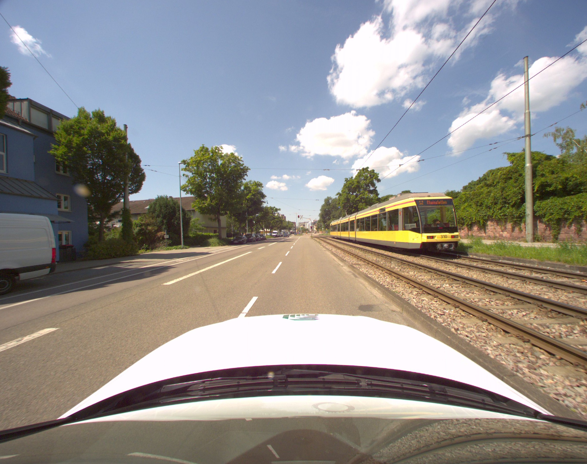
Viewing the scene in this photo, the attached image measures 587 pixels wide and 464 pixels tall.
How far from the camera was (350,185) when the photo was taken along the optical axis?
52.4 m

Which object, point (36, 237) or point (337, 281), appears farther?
point (36, 237)

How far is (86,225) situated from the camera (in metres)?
18.1

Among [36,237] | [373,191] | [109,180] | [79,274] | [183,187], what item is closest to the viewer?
[36,237]

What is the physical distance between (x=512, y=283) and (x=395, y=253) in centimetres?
805

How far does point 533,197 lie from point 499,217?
2575mm

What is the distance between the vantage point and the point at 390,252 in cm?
1394

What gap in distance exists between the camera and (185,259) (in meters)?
15.9

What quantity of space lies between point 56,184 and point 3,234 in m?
12.5

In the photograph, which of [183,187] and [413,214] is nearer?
[413,214]

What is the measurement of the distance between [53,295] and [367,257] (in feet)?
41.5

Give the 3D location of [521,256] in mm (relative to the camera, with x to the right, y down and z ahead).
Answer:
(8779, 995, 8624)

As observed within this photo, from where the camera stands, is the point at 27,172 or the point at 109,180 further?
the point at 109,180

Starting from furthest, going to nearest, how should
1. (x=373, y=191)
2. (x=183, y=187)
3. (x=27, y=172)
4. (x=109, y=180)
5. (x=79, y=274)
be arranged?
(x=373, y=191) > (x=183, y=187) > (x=109, y=180) > (x=27, y=172) > (x=79, y=274)

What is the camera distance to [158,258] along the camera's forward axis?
1704 centimetres

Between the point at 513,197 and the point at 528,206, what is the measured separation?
4.14ft

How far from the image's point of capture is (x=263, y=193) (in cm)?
4597

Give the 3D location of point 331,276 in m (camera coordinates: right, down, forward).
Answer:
(1.16, 1.52, 7.47)

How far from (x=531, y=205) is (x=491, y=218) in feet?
11.1

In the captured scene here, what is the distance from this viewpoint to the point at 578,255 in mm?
7324

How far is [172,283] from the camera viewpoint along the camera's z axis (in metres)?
6.62

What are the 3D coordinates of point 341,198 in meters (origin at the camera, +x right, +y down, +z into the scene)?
(10.80, -7.86, 54.41)

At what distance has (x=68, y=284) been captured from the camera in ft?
28.0
